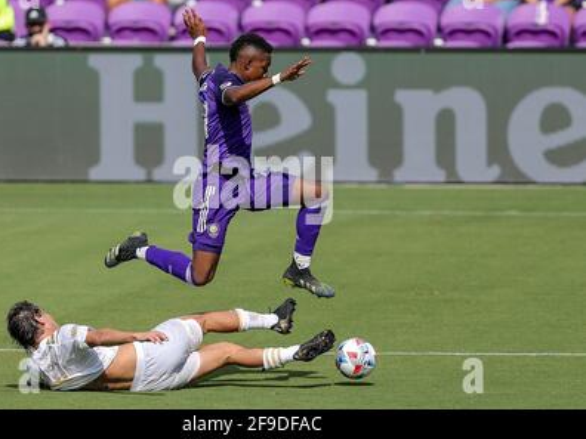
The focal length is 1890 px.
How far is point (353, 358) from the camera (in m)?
13.312
